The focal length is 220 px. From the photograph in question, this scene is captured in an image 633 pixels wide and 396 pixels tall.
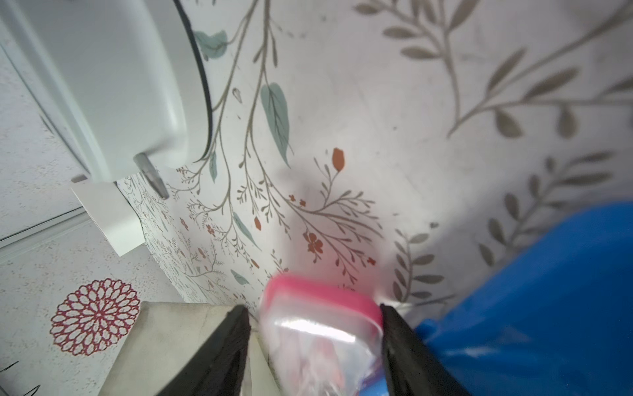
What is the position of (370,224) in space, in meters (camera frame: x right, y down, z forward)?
(0.023, 0.011, 0.089)

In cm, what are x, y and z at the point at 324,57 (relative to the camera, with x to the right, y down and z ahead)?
(0.3, -4.1, 7.0)

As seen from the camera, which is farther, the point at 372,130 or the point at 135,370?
the point at 135,370

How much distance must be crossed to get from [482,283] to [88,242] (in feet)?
2.867

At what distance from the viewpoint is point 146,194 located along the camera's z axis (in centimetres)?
32.2

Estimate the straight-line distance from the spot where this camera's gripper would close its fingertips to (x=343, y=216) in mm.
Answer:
44

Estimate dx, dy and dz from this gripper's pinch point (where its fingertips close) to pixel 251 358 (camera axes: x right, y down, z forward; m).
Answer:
(-0.069, 0.115, 0.147)

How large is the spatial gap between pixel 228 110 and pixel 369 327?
0.114m

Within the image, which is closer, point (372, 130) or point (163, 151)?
point (372, 130)

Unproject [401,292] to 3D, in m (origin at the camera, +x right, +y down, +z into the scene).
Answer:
(0.038, 0.039, 0.095)

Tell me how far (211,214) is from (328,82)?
16.1 centimetres

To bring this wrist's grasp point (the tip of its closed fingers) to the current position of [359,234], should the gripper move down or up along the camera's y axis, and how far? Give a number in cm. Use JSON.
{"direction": "up", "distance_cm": 3.5}

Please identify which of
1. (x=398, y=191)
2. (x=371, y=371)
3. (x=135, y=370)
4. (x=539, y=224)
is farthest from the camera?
(x=135, y=370)

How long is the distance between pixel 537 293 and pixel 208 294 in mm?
410

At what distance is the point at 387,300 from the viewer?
0.337 ft

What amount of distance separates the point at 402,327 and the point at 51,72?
0.150 metres

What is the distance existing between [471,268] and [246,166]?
4.37 inches

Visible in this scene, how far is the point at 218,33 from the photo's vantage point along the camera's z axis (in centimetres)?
9.4

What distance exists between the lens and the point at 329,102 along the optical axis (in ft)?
0.251

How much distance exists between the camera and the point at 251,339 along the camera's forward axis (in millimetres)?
253

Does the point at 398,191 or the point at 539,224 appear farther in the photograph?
the point at 398,191

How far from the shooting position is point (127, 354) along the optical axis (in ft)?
0.742

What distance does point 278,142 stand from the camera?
0.331 ft

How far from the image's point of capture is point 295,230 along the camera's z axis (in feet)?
0.406

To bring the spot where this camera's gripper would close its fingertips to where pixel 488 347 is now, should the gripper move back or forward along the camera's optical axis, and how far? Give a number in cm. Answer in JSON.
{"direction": "back", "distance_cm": 2.8}

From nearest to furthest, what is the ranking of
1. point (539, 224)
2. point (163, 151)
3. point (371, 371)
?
point (539, 224) → point (371, 371) → point (163, 151)

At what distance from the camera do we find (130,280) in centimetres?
65.0
